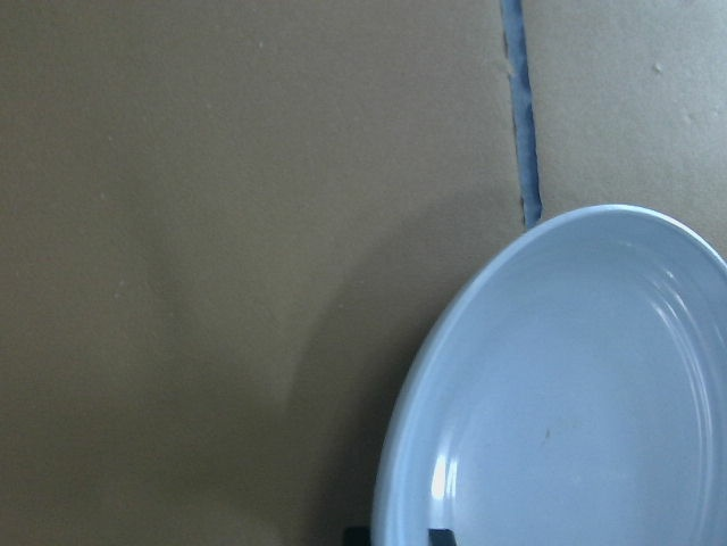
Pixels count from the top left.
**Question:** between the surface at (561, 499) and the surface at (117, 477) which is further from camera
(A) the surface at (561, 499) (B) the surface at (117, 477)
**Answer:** A

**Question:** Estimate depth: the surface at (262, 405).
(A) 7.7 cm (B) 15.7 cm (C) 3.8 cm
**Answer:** B

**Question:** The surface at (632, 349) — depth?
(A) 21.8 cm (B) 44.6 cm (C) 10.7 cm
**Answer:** A

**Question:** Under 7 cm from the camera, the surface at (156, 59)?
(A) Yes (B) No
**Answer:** B

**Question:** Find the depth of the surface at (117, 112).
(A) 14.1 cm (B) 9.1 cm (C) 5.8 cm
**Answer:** A

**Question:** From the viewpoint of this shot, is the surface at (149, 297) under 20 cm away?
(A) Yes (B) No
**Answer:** A

